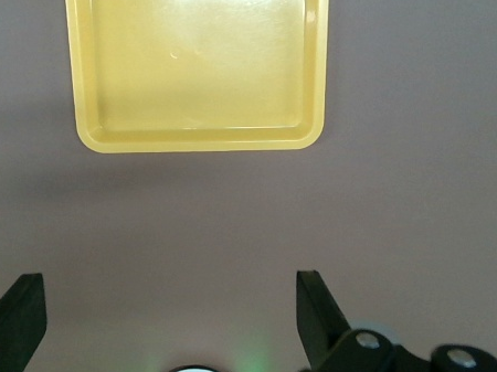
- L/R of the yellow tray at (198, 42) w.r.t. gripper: right
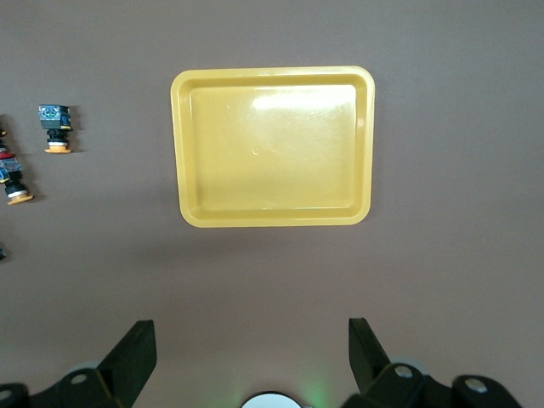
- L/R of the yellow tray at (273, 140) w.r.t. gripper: right
